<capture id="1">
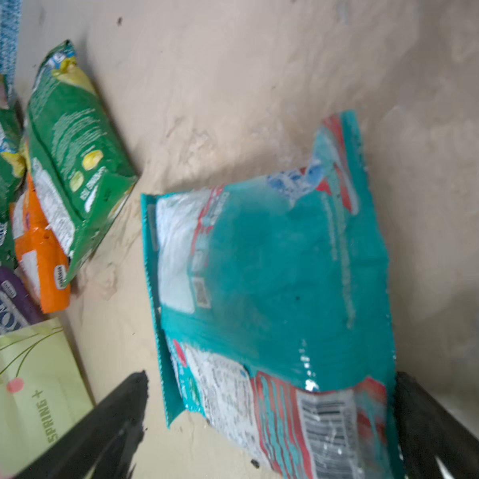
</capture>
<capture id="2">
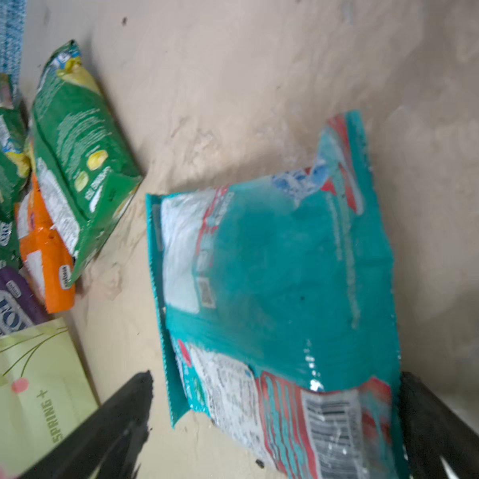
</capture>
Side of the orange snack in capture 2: left.
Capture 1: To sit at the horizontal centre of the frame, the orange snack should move right.
